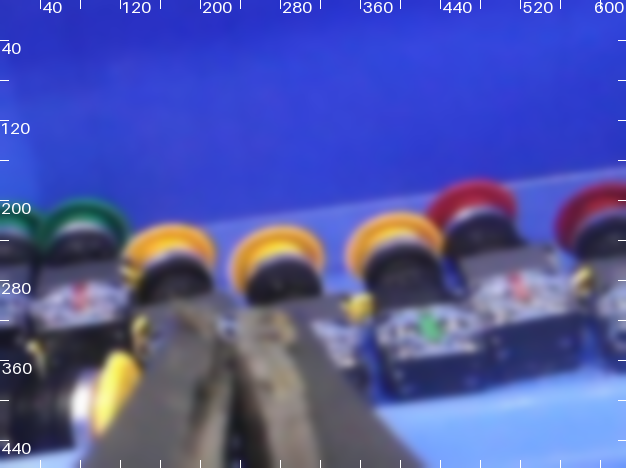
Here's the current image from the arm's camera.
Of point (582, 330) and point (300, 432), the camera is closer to point (300, 432).
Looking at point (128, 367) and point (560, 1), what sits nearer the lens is point (128, 367).
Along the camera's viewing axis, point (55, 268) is 41.2 centimetres out.
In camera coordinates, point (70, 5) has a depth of 41.7 centimetres.
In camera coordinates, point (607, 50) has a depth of 46.0 centimetres.
